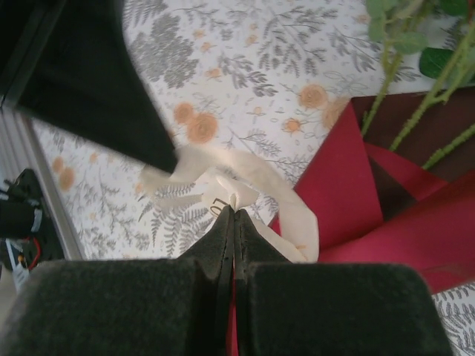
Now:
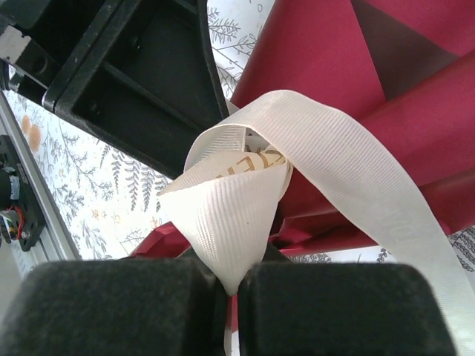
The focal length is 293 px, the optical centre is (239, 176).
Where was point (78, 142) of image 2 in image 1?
[118, 194]
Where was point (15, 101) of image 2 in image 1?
[49, 141]
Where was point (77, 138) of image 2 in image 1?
[117, 191]
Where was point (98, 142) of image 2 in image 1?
[140, 199]
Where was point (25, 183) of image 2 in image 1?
[47, 218]
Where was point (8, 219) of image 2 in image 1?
[16, 247]
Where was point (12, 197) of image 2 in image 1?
[32, 229]
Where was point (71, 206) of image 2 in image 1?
[99, 248]
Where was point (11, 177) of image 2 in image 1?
[35, 211]
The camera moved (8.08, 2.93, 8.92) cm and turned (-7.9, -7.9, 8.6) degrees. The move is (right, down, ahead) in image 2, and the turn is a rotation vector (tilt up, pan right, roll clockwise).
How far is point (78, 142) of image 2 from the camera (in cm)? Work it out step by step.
In image 1: (118, 194)
Lens distortion: small
Without the rotation = (118, 194) rotated by (7.9, 7.9, -8.6) degrees = (164, 168)
Shift in x = 164 - 78 = 86 px
Pixels from centre = 164 - 239 = -75 px
Depth = (focal length × move right - pixels from centre × move ahead) / shift = (293 × 8.08 - (-75) × 8.92) / 86 = (2367.44 - (-669)) / 86 = 3036.44 / 86 = 35.3 cm
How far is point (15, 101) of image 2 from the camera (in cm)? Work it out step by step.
In image 1: (49, 141)
Lens distortion: small
Without the rotation = (49, 141) rotated by (7.9, 7.9, -8.6) degrees = (93, 128)
Shift in x = 93 - 15 = 78 px
Pixels from centre = 93 - 239 = -146 px
Depth = (focal length × move right - pixels from centre × move ahead) / shift = (293 × 8.08 - (-146) × 8.92) / 78 = (2367.44 - (-1302.32)) / 78 = 3669.76 / 78 = 47.0 cm
